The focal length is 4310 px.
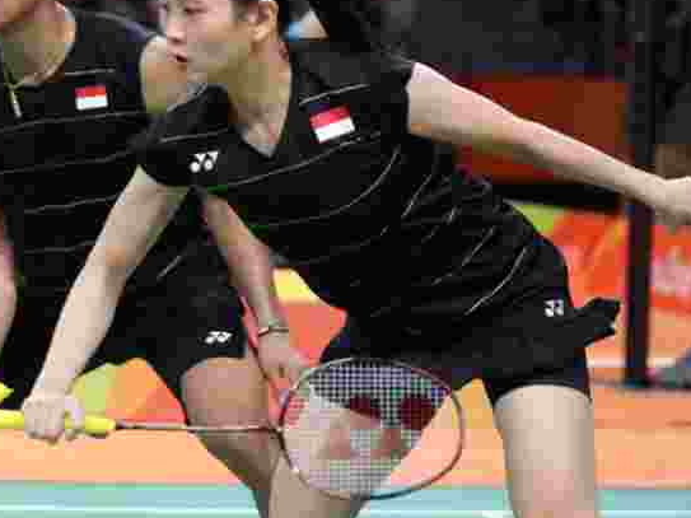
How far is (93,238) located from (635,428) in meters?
8.02

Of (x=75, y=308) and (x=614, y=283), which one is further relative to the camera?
(x=614, y=283)

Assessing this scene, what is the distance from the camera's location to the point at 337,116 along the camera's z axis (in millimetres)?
7758

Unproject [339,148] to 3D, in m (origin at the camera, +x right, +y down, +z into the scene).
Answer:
(-0.01, -0.20, 7.74)

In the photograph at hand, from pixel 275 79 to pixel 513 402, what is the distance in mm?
726

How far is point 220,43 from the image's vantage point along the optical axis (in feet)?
24.8

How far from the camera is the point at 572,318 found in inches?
315

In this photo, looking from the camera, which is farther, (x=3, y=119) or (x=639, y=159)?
(x=639, y=159)

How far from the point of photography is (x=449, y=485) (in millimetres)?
15219

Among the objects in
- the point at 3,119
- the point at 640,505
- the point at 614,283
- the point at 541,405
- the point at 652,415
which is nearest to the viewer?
the point at 541,405

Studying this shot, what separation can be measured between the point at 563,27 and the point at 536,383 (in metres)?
27.1

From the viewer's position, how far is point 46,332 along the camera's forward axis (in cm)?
979

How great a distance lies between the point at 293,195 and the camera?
7.76 m

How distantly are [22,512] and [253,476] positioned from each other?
15.3 feet

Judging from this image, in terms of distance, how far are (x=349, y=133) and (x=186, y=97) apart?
23.5 inches

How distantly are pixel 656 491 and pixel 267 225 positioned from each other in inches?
292

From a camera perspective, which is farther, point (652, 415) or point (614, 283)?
point (614, 283)

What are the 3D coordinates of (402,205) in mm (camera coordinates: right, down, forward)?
(104, -97, 7866)

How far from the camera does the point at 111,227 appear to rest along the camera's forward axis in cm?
807

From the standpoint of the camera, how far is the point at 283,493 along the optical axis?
7999mm

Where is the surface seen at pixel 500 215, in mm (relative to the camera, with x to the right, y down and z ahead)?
(292, -81, 8116)

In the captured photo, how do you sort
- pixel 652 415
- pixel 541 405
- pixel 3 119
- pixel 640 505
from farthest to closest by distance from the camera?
1. pixel 652 415
2. pixel 640 505
3. pixel 3 119
4. pixel 541 405

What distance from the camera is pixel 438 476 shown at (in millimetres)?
7937
